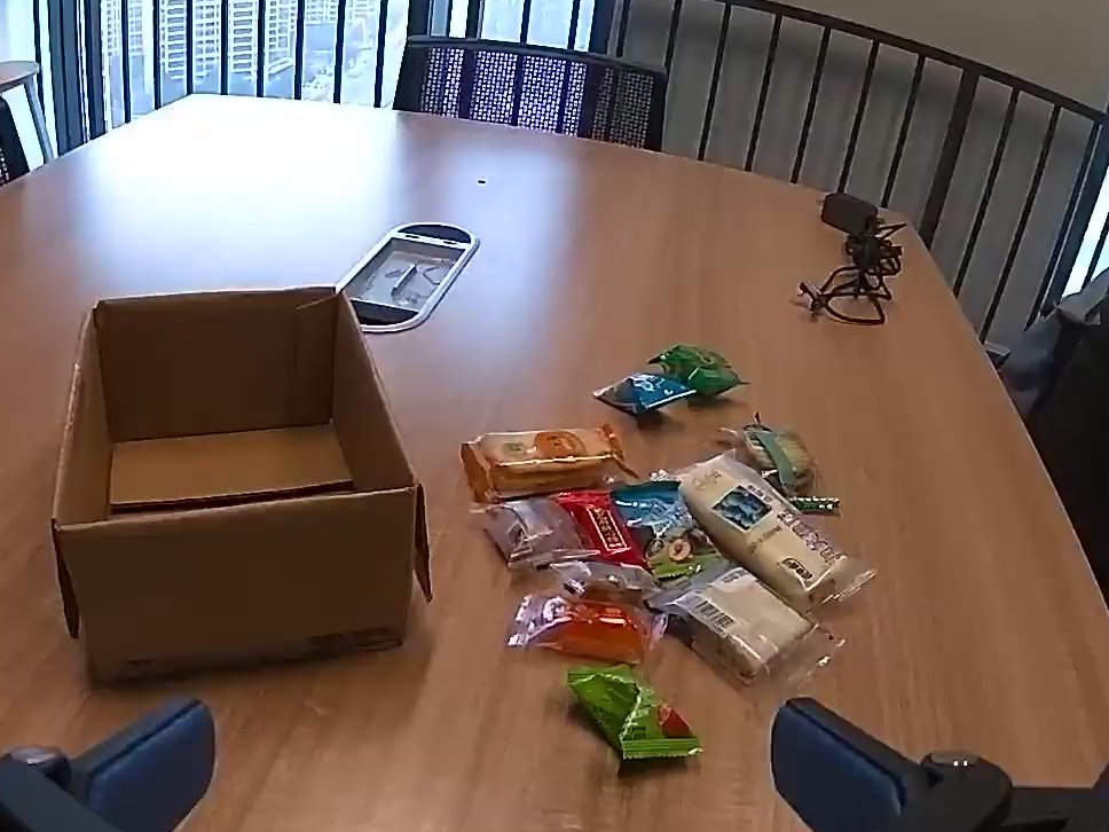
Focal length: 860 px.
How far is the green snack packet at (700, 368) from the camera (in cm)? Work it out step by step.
Actual size ≈ 5.8 cm
Edge pixels: (669, 347), (731, 390)
Apparent size = √((731 - 669)² + (390 - 347)²) = 75 px
Distance = focal length · actual size / apparent size = 860 · 5.8 / 75 = 66.5 cm
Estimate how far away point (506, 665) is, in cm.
42.1
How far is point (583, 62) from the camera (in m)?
1.30
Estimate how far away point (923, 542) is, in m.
0.54
